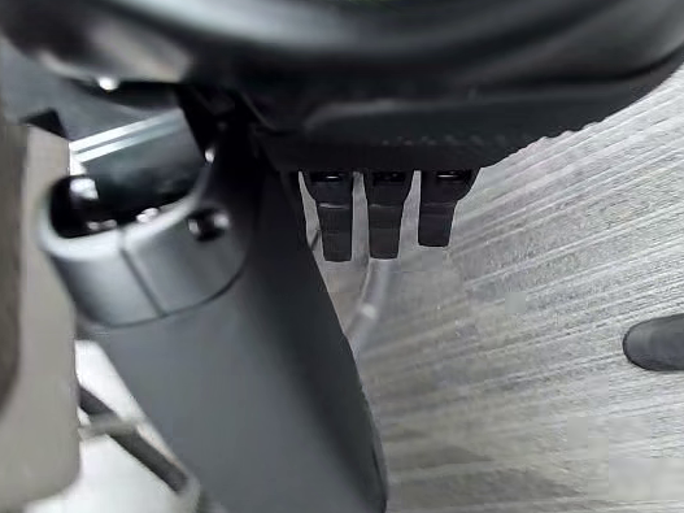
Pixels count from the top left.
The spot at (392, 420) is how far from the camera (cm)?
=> 69.4 cm from the camera.
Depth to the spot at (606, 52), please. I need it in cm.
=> Estimated at 4.5 cm.
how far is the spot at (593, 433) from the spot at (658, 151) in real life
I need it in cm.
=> Approximately 39.4 cm.
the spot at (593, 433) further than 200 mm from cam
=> Yes.
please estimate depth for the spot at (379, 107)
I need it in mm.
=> 52 mm.
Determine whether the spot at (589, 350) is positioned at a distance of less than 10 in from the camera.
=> No.
